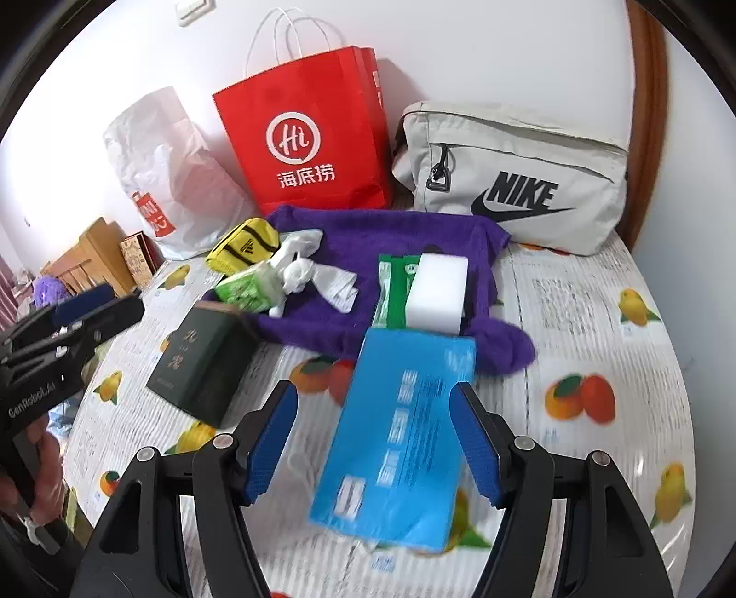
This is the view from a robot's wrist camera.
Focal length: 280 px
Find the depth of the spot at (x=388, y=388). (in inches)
Roughly 7.5 in
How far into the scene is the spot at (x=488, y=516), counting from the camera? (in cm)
Roughly 16.3 cm
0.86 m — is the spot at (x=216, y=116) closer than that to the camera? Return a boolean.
True
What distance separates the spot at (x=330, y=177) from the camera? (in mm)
Roughly 384 mm
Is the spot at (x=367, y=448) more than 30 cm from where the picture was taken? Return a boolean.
False
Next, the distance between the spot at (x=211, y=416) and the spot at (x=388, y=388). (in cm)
Roughly 18.2 cm
